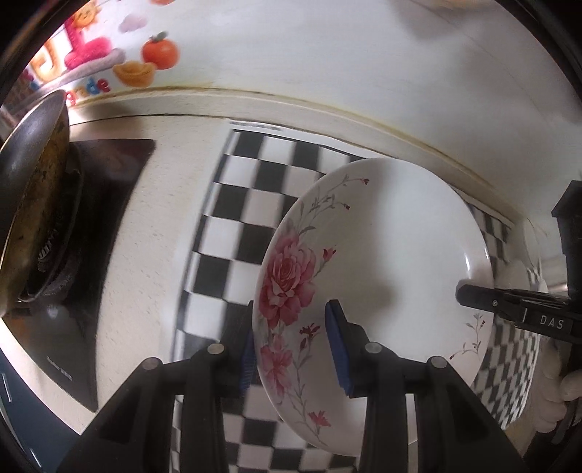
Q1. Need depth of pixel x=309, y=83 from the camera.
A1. I'd estimate 0.257 metres.

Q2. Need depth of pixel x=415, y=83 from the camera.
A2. I'd estimate 0.209 metres.

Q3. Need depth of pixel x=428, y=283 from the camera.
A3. I'd estimate 0.138 metres.

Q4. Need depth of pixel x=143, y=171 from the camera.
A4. I'd estimate 0.240 metres.

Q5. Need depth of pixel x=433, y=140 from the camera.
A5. I'd estimate 0.297 metres.

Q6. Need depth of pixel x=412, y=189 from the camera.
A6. I'd estimate 0.127 metres.

